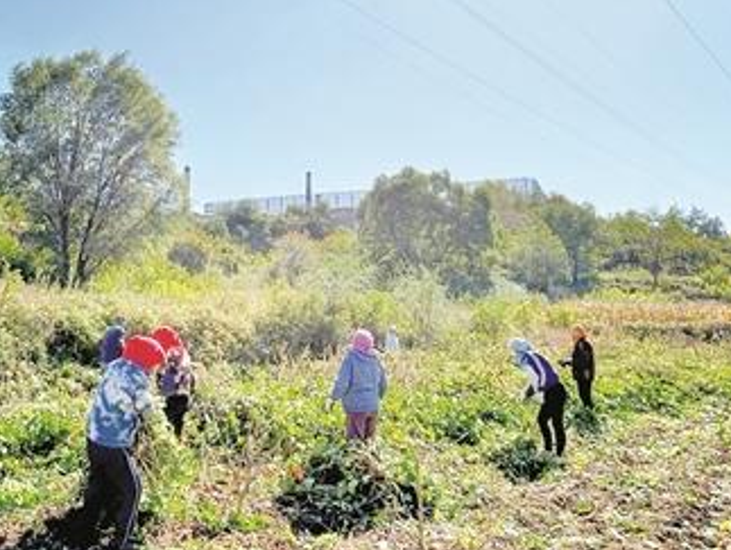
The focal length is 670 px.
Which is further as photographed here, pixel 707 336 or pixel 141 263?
pixel 707 336

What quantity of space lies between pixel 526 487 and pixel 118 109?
2423cm

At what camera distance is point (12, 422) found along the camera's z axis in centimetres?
875

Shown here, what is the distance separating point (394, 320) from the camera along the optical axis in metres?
22.4

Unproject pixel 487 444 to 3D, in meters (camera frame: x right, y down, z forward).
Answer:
(1.66, 2.47, 11.63)

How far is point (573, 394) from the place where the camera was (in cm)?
1638

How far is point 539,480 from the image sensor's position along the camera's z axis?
1012cm

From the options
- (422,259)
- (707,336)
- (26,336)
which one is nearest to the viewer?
(26,336)

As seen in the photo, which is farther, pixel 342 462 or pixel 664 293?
pixel 664 293

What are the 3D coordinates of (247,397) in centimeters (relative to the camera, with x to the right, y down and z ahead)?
(-200, 188, 1100)

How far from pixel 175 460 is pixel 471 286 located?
40.8 m

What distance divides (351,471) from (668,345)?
2399cm

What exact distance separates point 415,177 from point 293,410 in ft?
135

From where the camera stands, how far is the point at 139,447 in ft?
23.6

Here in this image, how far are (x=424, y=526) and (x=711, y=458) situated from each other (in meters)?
6.26

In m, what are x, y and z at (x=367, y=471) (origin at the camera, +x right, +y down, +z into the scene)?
(-0.11, 2.07, 7.99)

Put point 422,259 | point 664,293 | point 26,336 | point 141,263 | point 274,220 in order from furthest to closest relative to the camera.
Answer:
1. point 274,220
2. point 664,293
3. point 422,259
4. point 141,263
5. point 26,336

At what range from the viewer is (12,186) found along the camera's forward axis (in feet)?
88.6

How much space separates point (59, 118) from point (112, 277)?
882cm

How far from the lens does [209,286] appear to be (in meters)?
22.7

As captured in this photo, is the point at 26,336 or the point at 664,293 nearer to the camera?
the point at 26,336

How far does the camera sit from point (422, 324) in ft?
76.1

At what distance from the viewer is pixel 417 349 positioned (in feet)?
70.5
